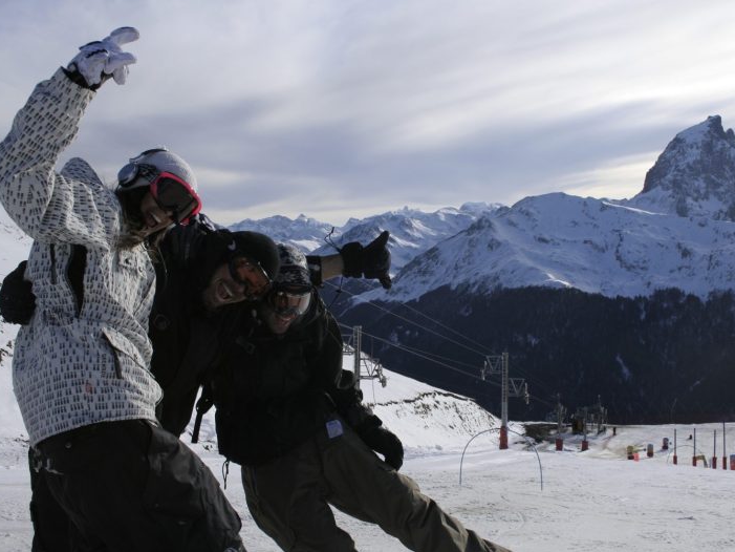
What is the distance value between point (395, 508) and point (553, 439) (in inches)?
2543

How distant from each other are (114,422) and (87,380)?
160 mm

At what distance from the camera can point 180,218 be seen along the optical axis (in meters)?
2.54

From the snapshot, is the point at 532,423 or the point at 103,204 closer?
the point at 103,204

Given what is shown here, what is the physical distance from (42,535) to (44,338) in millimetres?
1037

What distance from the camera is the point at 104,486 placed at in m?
2.20

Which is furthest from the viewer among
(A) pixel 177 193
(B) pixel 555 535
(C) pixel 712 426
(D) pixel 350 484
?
(C) pixel 712 426

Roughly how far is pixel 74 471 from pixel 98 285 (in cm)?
56

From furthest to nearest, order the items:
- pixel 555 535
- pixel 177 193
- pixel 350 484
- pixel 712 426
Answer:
1. pixel 712 426
2. pixel 555 535
3. pixel 350 484
4. pixel 177 193

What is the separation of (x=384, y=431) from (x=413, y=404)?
4182 centimetres

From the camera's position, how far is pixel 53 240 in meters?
2.17

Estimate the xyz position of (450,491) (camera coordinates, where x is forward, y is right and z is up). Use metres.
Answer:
(7.40, 0.85, -2.21)

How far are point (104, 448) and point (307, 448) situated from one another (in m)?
1.49

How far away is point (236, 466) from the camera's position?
35.9 ft

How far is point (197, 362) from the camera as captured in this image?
3.02 m

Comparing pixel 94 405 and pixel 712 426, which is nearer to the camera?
pixel 94 405

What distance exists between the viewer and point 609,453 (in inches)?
2179

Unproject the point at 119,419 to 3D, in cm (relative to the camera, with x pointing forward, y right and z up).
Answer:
(226, -77, -44)

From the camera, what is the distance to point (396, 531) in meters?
3.53

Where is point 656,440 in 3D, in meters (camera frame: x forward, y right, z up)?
(64.58, 26.01, -14.75)

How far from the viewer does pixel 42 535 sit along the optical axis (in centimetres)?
281

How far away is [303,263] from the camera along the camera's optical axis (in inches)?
145

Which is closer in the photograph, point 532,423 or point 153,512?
point 153,512
